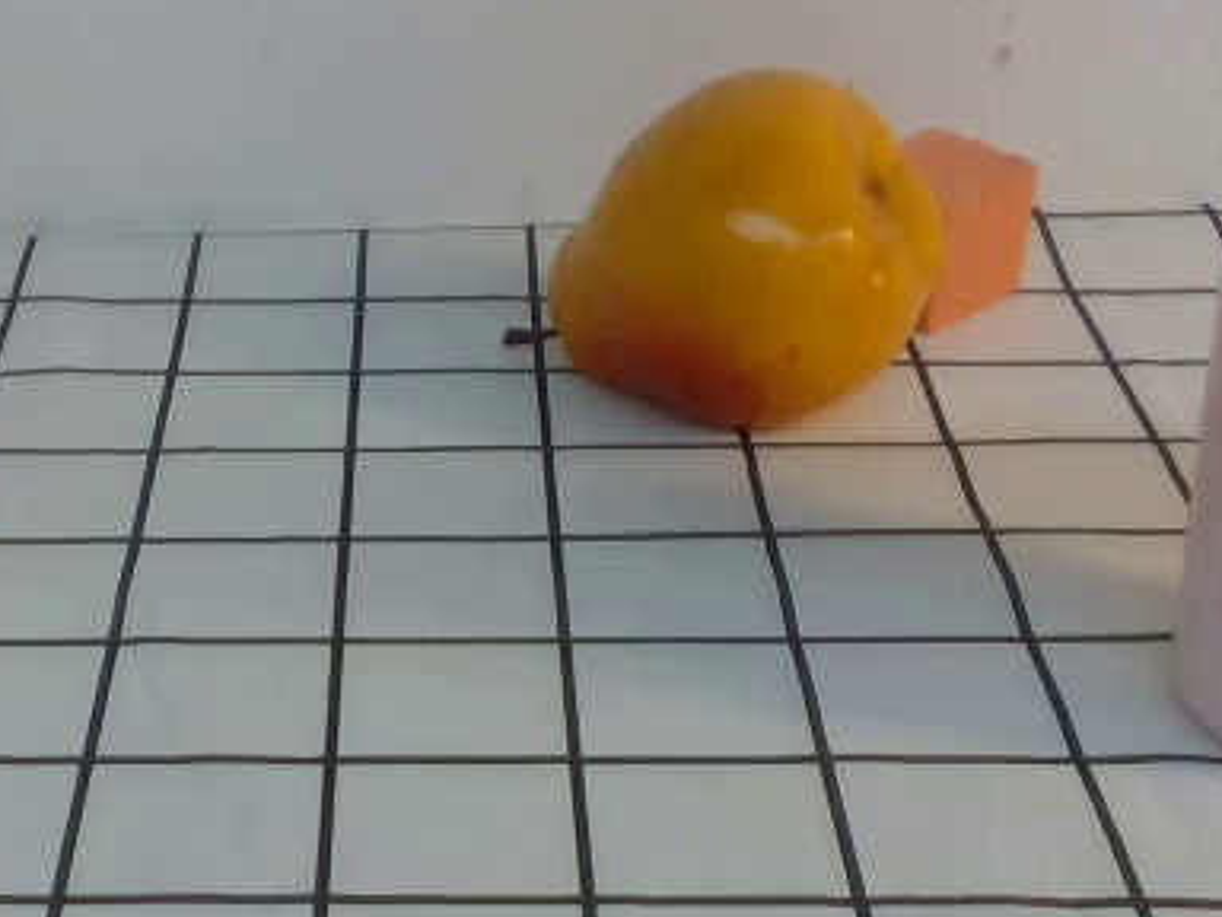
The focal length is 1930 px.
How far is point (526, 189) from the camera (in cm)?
56.4
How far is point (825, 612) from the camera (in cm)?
41.2
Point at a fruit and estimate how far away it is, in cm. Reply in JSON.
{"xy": [755, 256], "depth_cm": 43.4}
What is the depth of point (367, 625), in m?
0.413
